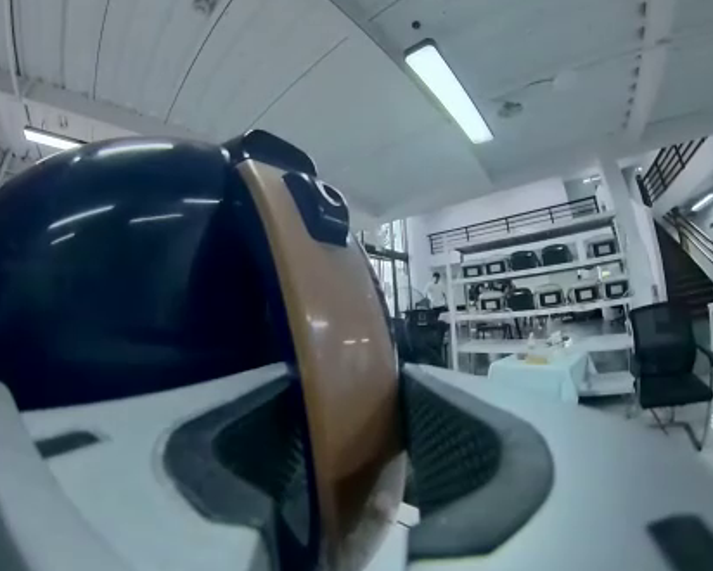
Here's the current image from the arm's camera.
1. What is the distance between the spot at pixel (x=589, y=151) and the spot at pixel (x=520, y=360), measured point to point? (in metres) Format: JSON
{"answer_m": 2.61}
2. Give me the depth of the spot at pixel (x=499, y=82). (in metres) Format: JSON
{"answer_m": 1.55}
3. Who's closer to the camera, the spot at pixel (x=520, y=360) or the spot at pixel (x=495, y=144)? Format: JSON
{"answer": "spot at pixel (x=520, y=360)"}
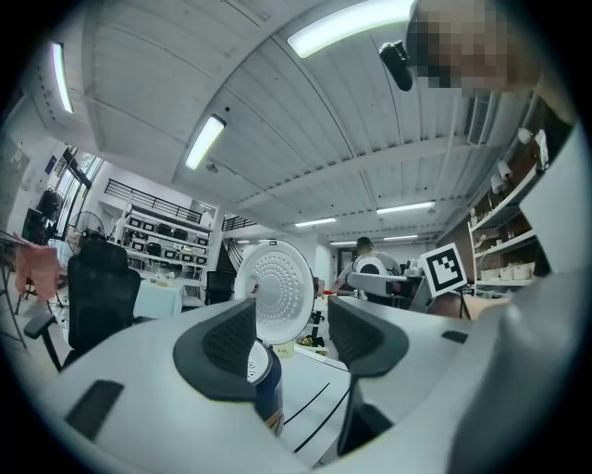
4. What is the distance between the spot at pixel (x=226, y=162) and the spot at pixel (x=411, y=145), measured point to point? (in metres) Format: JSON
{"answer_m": 2.96}
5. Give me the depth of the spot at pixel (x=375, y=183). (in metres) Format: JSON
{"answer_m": 2.42}
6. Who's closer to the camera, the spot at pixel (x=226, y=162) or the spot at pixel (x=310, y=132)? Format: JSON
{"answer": "spot at pixel (x=310, y=132)"}
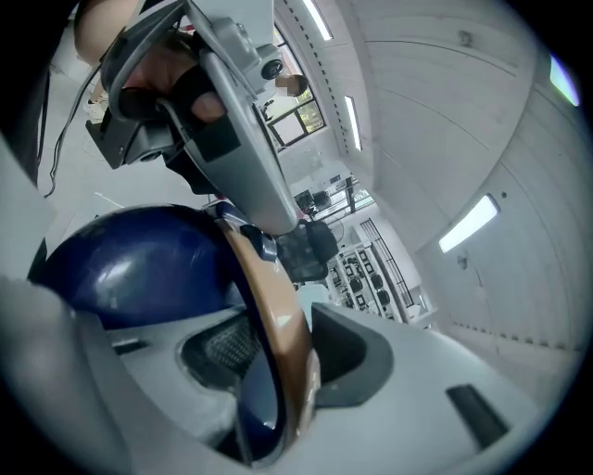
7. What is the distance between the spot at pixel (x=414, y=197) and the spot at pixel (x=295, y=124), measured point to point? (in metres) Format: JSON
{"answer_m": 3.56}
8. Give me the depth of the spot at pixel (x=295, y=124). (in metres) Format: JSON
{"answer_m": 3.42}
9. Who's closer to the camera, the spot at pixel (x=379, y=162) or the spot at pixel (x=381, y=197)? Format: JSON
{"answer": "spot at pixel (x=379, y=162)"}
